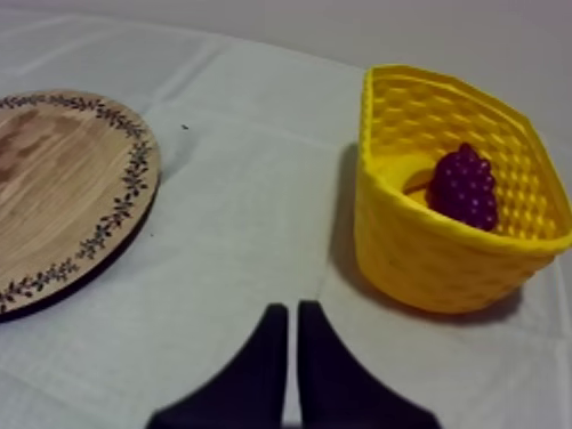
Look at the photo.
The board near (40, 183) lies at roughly 14.0 inches from the camera.
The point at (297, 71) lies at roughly 22.3 inches from the camera.
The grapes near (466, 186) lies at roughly 14.9 inches from the camera.
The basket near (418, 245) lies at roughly 10.6 inches from the camera.
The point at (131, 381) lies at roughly 10.0 inches from the camera.
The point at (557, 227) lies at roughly 11.9 inches from the camera.
